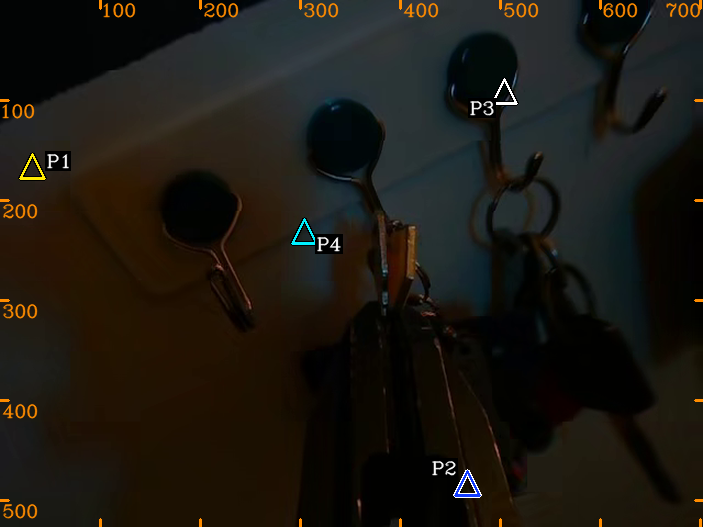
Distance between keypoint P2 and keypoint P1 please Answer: 11.1 cm
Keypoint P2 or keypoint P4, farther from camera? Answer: keypoint P4
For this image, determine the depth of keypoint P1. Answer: 10.3 cm
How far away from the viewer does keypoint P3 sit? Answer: 12.4 cm
